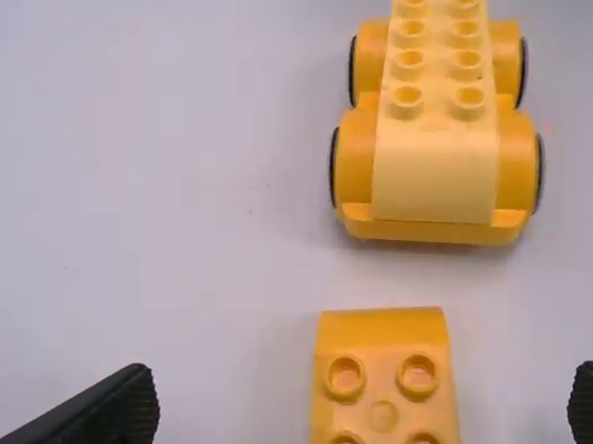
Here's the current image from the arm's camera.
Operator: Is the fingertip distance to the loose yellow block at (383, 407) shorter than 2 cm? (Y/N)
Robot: Y
